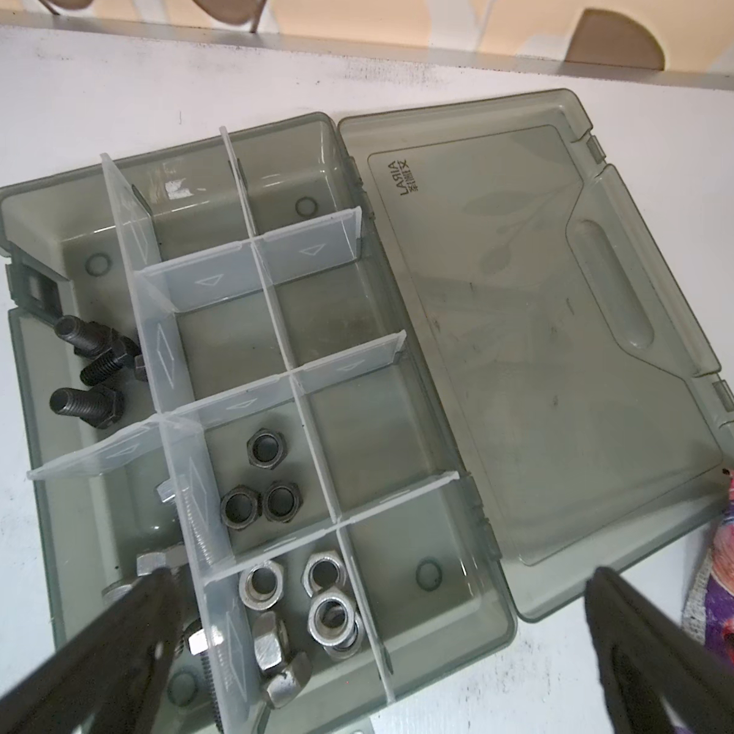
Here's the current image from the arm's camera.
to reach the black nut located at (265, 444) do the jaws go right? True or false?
False.
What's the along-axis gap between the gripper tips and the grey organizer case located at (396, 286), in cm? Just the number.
16.8
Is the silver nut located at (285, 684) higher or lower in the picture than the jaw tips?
Lower.
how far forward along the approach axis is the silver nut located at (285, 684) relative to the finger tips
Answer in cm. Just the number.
5.1
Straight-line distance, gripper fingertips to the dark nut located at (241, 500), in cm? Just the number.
16.8
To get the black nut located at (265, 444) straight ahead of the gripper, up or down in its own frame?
down
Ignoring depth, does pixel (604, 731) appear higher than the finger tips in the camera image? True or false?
False.
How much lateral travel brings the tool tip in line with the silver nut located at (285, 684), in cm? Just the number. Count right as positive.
-4.7
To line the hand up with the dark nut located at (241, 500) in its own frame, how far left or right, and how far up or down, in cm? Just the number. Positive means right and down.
[-8.1, 8.9]
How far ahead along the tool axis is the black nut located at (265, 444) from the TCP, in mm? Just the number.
138
